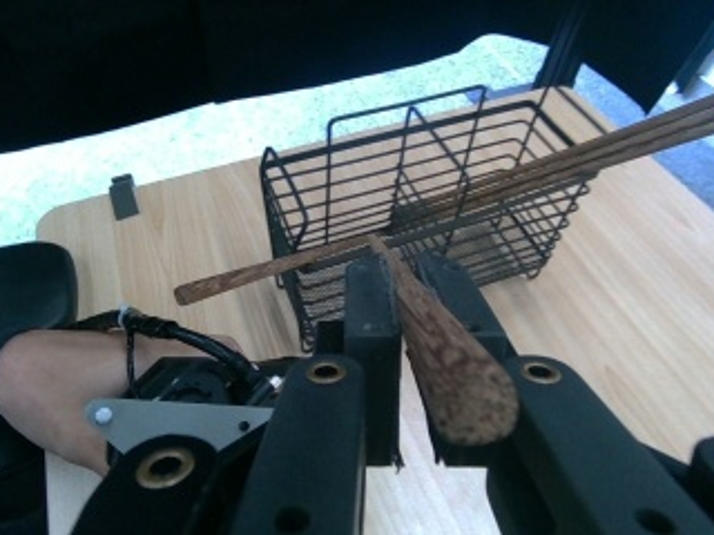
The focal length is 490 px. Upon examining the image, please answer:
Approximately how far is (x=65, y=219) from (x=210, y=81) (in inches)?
34.19

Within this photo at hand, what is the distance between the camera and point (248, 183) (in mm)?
472

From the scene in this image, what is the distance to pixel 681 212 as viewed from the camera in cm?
46.7

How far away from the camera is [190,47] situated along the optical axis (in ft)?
3.659

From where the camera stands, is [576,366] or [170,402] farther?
[576,366]

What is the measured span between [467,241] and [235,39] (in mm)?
958

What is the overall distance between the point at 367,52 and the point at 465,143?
3.071 feet

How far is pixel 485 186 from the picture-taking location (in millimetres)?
337

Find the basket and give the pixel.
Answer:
(411, 190)

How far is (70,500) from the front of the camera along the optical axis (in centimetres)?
29.9

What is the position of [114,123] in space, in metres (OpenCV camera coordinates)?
(-0.583, -0.347, 1.162)

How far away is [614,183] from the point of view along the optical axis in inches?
19.24

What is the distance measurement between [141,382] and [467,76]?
64.64 inches

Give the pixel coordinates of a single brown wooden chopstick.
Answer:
[445, 357]

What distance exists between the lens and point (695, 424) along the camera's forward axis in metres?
0.340

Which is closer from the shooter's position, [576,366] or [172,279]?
[576,366]

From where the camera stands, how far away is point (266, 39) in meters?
1.171

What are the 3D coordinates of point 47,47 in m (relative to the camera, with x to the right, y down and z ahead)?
(-0.626, -0.446, 0.976)

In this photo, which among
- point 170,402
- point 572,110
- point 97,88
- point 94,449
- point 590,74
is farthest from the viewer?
point 590,74
